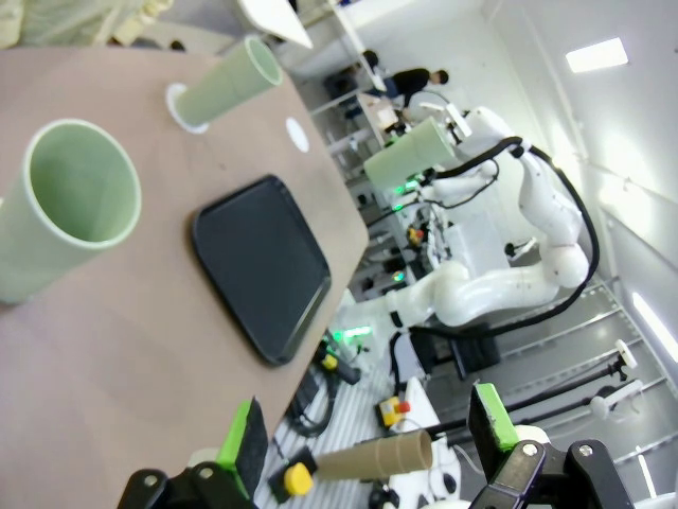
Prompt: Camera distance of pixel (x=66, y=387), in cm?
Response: 26.8 cm, roughly.

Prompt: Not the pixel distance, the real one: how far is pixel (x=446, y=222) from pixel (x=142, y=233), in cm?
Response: About 251.4 cm.

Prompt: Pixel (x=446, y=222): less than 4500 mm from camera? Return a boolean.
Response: True

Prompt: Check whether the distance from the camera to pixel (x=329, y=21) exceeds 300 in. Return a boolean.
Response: False

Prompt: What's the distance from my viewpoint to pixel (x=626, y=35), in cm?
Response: I'd say 176.0 cm.

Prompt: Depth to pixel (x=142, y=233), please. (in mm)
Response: Looks like 418 mm.

